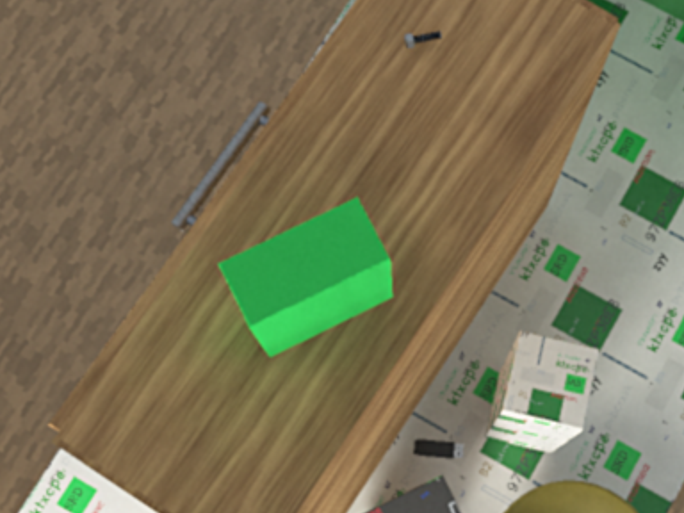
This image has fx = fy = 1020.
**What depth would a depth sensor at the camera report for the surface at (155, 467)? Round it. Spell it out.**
Sixty-six centimetres.

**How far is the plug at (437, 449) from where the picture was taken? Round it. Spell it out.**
One hundred two centimetres.

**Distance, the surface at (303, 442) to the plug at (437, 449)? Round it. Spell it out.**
Thirty-nine centimetres.

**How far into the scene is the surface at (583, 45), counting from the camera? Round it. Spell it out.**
Seventy-three centimetres.

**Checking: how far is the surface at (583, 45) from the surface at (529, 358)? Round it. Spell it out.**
Twenty-seven centimetres.

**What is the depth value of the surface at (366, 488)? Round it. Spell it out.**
One hundred three centimetres.

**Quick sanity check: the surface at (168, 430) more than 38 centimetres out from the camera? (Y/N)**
Y.

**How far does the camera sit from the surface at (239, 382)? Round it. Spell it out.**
Sixty-seven centimetres.

